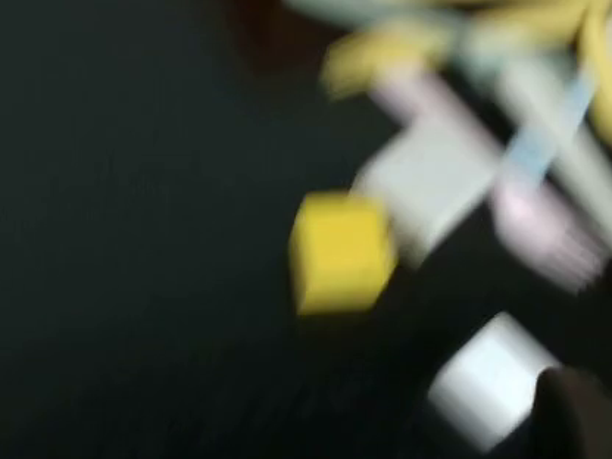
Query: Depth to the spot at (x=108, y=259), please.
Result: ~41.3 centimeters
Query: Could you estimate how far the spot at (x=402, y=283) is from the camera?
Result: ~42.7 centimeters
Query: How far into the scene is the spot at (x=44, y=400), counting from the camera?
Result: ~38.2 centimeters
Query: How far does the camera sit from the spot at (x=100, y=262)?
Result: ~41.3 centimeters
